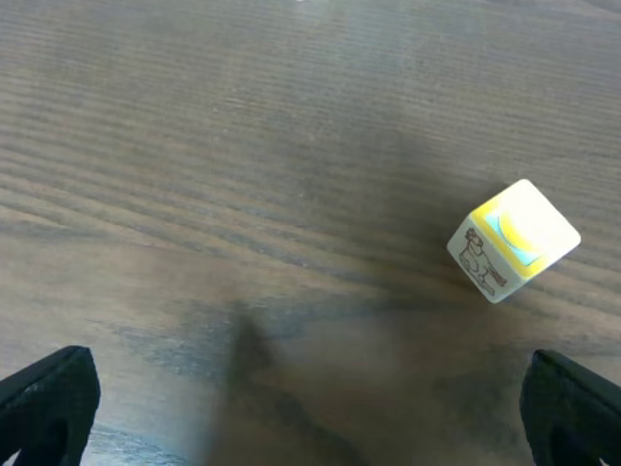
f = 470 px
The gap from the gripper tips to the white block seen at (514, 237) is around 10.3 centimetres.
